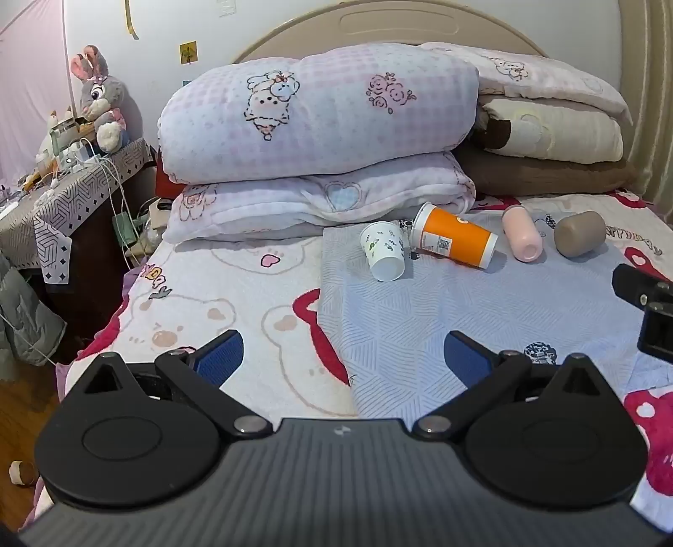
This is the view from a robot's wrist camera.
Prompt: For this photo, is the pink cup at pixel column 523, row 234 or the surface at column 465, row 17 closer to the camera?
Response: the pink cup at pixel column 523, row 234

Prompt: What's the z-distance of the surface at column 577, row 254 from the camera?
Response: 17.9 in

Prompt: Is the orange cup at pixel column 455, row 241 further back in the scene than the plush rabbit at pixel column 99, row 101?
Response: no

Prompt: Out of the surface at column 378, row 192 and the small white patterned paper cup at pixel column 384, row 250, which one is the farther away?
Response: the surface at column 378, row 192

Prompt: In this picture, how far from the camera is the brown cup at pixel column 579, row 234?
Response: 17.2 in

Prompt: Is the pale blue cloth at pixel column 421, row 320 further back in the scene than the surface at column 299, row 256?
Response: no

